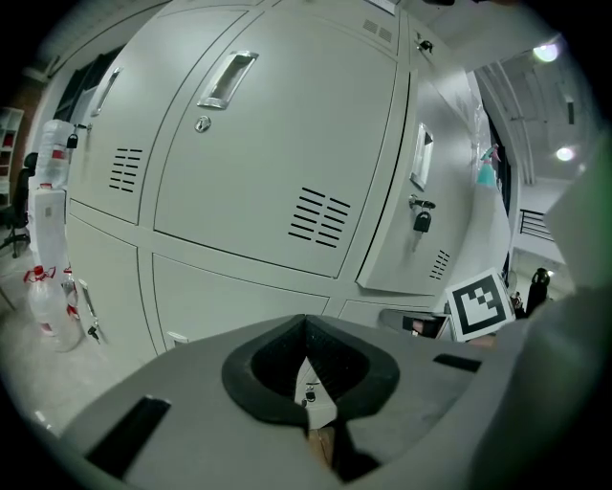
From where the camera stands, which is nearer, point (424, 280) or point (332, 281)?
point (332, 281)

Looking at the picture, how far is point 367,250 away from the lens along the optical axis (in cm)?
19.9

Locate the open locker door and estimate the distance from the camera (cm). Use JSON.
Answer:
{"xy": [421, 182], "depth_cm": 17.1}

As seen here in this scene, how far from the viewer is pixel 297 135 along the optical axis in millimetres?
142

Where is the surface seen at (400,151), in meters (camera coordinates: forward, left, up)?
(0.168, -0.138, 0.135)

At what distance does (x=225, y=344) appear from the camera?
61 mm

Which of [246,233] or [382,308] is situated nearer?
[246,233]

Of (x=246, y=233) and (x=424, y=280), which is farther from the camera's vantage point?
(x=424, y=280)

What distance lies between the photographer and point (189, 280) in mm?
159

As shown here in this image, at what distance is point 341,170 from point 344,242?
0.09 meters

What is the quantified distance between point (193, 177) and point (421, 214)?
27.7 cm

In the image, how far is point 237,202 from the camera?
149 millimetres

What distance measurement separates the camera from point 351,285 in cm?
20.5

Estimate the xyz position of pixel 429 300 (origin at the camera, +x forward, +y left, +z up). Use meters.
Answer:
(0.266, -0.293, -0.134)

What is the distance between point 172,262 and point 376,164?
299 mm

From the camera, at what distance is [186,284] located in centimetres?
15.9

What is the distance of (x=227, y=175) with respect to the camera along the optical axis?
140mm

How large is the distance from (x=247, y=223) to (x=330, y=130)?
0.489 ft
